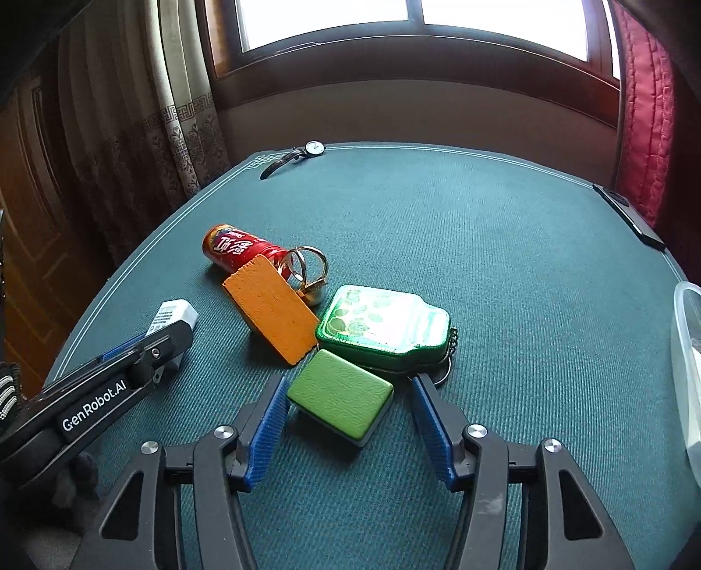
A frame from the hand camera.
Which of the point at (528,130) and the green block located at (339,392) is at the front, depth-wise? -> green block located at (339,392)
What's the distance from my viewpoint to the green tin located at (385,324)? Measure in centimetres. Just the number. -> 12.7
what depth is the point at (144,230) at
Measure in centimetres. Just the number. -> 66.8
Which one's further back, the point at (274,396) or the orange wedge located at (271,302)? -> orange wedge located at (271,302)
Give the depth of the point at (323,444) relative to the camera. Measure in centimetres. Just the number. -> 11.3
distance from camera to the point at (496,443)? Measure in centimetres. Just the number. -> 6.8
